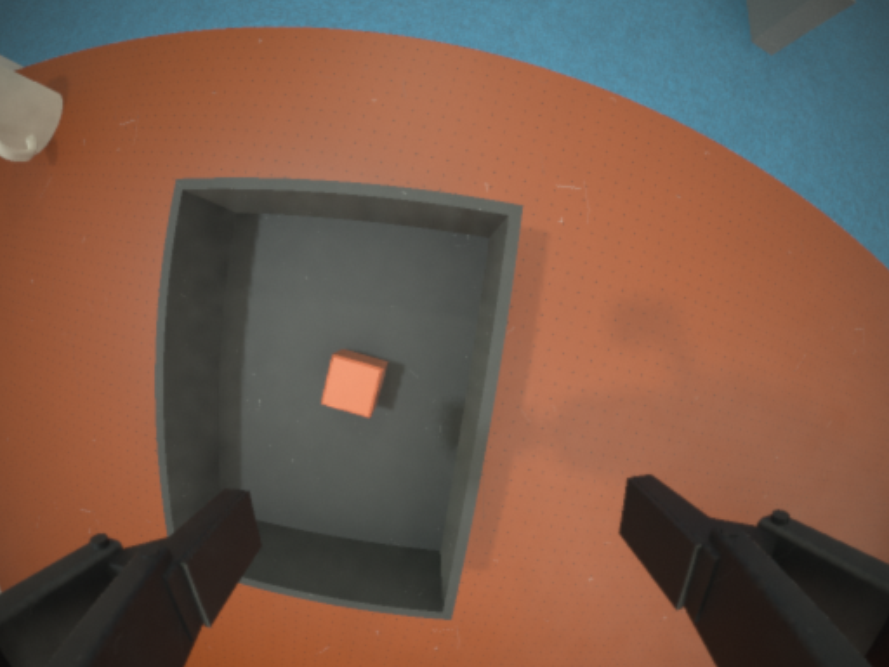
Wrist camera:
Q: how far are the fingertips from the block, in cm?
14.1

left or right to line up w/ pixel column 396, row 271?
left

how much do we shift the wrist sideways to center the fingers on the bin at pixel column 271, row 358
Report lengths in cm.
10.6 left

How far should the end effector advance along its axis to be level with the bin, in cm?
16.3

Could you work out the full three-part move from my fingertips to pixel column 339, row 311, in cm?
5.9 left, 4.7 up and 16.4 forward

TCP to pixel column 542, row 270, side/vertical/depth components, in cm?
6.9 right, 7.4 up and 16.7 forward

Along the gripper's pointing direction, how far is the fingertip plane from pixel column 396, row 271, in cm?
16.4

Tell me whether the bin is above or below the gripper axis in the wrist view, and how far. Report lengths in cm.
1.8 up

